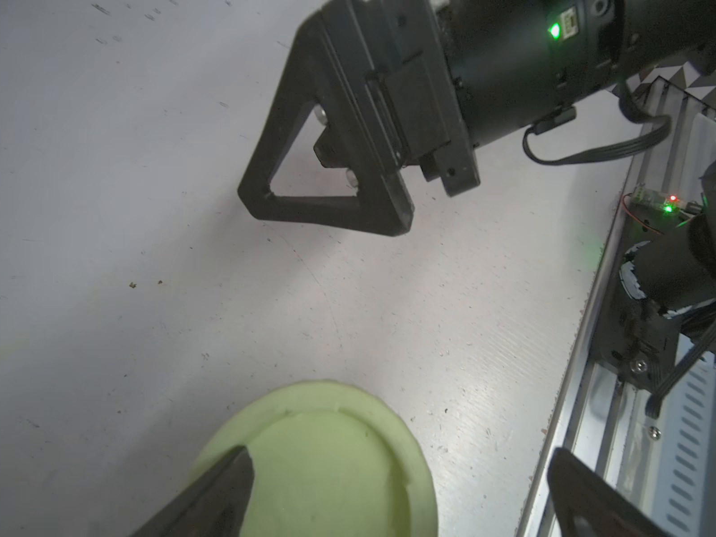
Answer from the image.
Prompt: What's the 3D distance pixel (435, 346) to pixel (159, 129)?
[1] 64.7 cm [2] 6.1 cm [3] 13.4 cm [4] 29.4 cm
Response: 4

Prompt: Compute the depth of pixel (27, 211) in camera coordinates.
[1] 24.6 cm [2] 49.8 cm
Response: 1

Prompt: closer to camera: pixel (620, 456) or pixel (110, 159)?
[1] pixel (620, 456) [2] pixel (110, 159)
Response: 1

Prompt: what is distance between pixel (27, 211) and pixel (110, 159)
[1] 6.5 cm [2] 11.1 cm
Response: 1

Prompt: Estimate how far from the lens pixel (435, 346) is.
[1] 42.6 cm [2] 23.4 cm [3] 12.9 cm
Response: 2

Prompt: distance camera pixel (325, 267)
[1] 5.2 cm [2] 2.4 cm [3] 24.9 cm [4] 11.4 cm
Response: 3

Prompt: pixel (159, 129) vs pixel (400, 304), which is further away
[1] pixel (159, 129) [2] pixel (400, 304)
Response: 1

